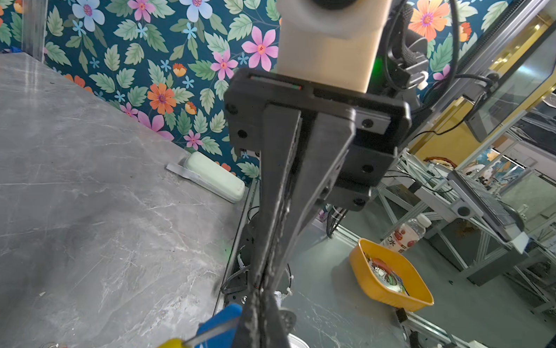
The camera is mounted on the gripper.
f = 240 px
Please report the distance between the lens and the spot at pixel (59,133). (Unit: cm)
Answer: Estimated at 46.8 cm.
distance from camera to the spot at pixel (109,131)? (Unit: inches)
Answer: 21.9 in.
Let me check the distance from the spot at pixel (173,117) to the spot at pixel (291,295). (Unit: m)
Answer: Looks like 0.571 m.
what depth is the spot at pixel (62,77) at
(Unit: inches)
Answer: Maybe 23.2 in.
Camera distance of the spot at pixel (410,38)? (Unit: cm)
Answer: Depth: 20.5 cm.
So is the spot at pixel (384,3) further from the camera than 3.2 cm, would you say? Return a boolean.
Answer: true
